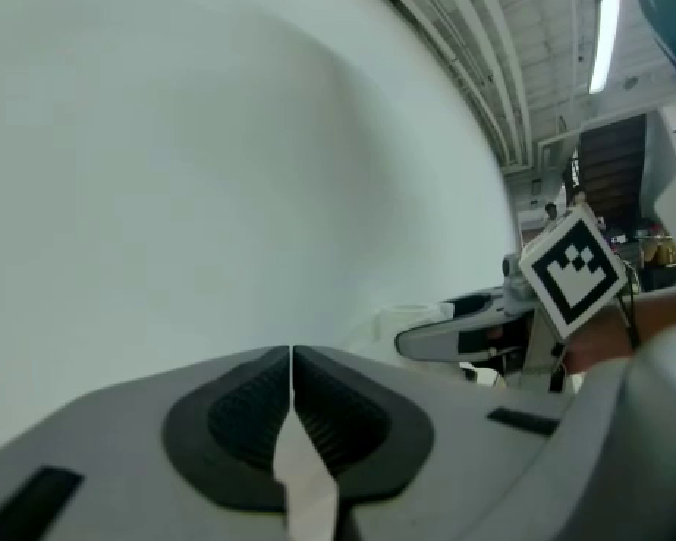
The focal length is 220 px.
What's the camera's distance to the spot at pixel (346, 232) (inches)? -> The camera is 9.6 in from the spot at pixel (346, 232).
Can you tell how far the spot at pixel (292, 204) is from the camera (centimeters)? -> 19.4 cm, roughly.
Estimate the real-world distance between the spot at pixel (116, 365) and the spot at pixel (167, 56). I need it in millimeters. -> It comes to 256 mm.
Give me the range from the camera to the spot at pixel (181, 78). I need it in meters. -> The depth is 0.115 m.
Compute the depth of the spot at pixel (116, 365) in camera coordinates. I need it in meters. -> Around 0.093 m.
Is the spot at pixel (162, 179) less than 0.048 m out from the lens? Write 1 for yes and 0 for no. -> 0
